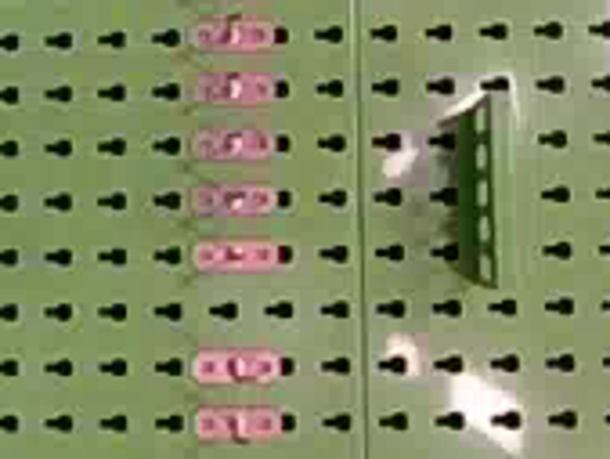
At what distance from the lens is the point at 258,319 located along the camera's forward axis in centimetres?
70.8

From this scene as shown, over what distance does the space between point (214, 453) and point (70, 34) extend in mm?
405

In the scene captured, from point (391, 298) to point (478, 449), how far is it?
154 millimetres

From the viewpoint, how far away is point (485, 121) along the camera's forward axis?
67.1 centimetres

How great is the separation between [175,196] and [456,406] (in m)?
0.32

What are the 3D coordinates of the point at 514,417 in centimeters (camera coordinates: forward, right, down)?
(74.2, 18.8, 17.0)

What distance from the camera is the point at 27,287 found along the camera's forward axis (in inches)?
27.27

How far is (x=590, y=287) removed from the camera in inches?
28.76

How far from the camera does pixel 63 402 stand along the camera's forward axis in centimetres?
69.4

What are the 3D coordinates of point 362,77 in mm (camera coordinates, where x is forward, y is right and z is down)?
(718, 51, -139)

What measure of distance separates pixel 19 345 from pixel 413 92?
1.399 feet

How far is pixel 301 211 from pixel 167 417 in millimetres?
227

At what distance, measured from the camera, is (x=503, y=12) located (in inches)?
28.68

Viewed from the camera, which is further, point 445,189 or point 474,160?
point 445,189

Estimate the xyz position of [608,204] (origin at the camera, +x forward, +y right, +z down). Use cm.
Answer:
(73.1, 26.9, -2.4)

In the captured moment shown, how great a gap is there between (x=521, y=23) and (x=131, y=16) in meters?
0.36

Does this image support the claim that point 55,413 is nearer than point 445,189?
Yes

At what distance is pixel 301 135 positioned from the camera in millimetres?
713

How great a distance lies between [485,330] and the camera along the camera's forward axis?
0.72 m

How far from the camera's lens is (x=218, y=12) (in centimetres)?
70.8
